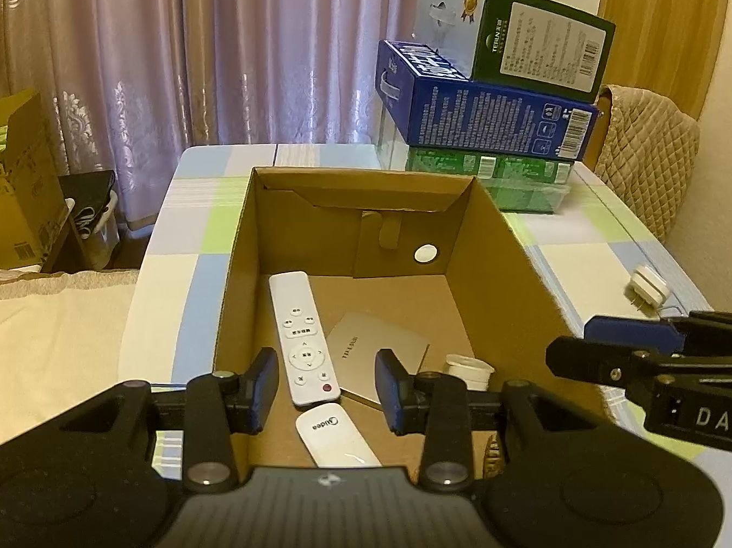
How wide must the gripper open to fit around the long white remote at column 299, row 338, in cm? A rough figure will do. 4 cm.
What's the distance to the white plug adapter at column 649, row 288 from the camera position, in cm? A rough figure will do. 40 cm.
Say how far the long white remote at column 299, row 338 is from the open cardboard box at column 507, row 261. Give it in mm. 188 mm.
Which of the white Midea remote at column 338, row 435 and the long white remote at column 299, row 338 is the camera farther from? The long white remote.
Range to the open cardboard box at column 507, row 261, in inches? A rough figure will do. 12 in.
